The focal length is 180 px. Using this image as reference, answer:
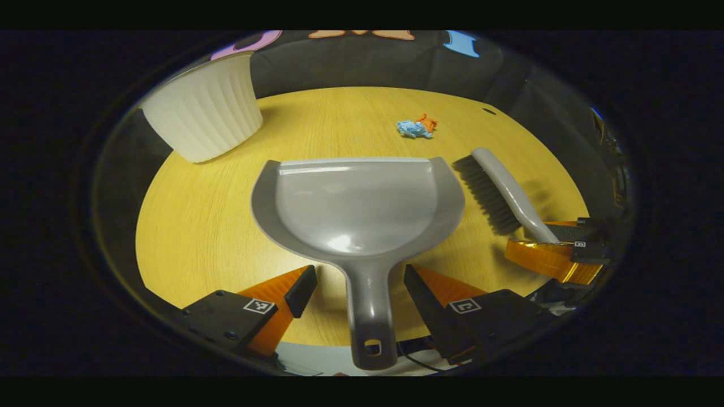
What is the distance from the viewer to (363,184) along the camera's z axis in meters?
0.200

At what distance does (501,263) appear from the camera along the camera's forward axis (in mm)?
156

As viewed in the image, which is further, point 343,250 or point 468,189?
point 468,189

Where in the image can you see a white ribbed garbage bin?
[200,111]

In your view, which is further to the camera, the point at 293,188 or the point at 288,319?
the point at 293,188

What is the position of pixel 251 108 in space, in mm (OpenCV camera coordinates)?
(-189, -193, 226)

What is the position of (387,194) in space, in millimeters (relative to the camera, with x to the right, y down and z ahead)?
(29, -15, 196)

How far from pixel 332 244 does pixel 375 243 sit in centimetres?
4.0

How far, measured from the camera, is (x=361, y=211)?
0.604ft

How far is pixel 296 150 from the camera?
251 mm

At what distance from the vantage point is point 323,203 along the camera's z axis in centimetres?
18.6

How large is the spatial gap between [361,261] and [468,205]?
16.3cm

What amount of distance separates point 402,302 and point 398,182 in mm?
146

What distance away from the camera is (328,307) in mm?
132

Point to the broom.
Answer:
[497,187]

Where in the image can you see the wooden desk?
[198,226]

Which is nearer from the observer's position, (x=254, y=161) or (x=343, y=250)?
(x=343, y=250)

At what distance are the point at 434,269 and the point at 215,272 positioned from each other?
227 mm

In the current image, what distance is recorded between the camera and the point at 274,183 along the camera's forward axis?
0.610ft

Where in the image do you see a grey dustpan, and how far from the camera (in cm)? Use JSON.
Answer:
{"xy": [356, 210], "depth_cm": 18.4}

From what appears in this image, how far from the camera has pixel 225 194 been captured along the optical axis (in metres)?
0.191
